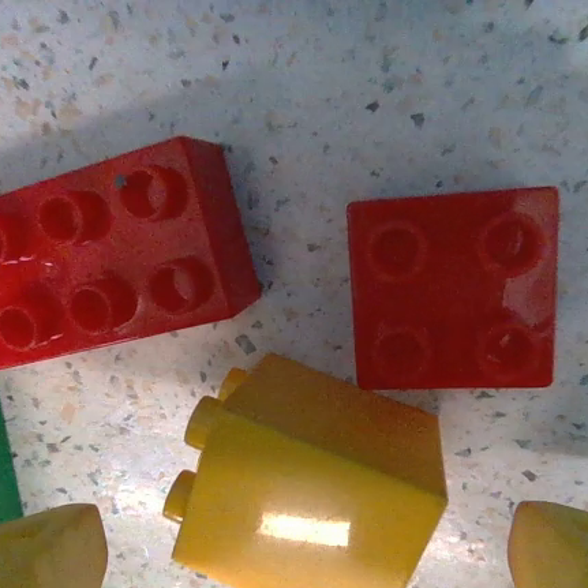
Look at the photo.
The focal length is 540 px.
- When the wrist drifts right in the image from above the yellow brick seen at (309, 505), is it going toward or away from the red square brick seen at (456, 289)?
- toward
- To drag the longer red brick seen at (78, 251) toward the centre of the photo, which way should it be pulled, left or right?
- right
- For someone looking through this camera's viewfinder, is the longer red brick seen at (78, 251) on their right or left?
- left
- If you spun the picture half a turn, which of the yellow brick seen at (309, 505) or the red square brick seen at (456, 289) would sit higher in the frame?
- the yellow brick
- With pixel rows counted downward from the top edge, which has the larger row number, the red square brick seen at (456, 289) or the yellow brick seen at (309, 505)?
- the yellow brick
